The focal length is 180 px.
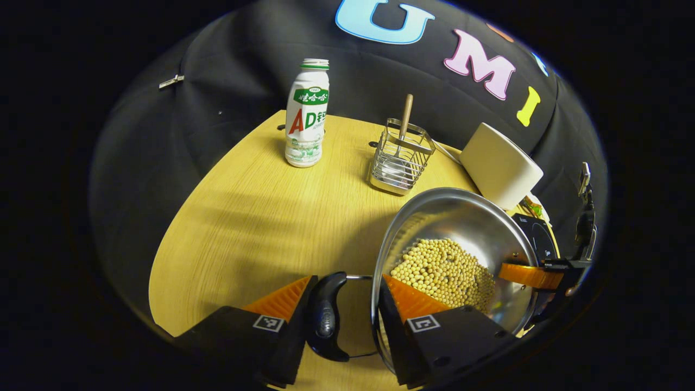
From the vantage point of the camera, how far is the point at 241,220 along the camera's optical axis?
0.584 feet

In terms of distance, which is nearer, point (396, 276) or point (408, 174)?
point (396, 276)

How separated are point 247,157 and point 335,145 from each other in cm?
17.8

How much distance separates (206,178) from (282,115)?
1.027ft

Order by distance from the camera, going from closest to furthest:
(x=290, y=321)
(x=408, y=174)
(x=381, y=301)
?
1. (x=290, y=321)
2. (x=381, y=301)
3. (x=408, y=174)

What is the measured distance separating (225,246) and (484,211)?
0.34 metres

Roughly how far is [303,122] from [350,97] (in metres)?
0.39

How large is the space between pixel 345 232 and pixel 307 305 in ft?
0.39

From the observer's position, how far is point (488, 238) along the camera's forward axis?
0.666 ft

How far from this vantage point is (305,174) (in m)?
0.26

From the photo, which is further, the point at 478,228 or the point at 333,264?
the point at 478,228

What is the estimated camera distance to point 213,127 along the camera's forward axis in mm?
443

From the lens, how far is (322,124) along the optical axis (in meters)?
0.23

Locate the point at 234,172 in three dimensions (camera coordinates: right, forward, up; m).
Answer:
(-0.176, 0.228, 0.047)

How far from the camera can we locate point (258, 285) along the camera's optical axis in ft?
0.43

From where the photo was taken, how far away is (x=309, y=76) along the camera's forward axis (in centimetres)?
16.8

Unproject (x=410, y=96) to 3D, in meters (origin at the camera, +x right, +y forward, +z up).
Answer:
(0.116, 0.250, 0.210)

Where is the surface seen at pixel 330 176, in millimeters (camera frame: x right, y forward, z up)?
(-26, 269, 40)

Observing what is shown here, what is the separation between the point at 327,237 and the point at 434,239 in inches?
5.82

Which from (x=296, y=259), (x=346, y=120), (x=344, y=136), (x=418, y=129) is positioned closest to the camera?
(x=296, y=259)

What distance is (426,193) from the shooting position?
181 mm

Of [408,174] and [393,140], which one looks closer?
[393,140]

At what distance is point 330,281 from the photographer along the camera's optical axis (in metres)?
0.11
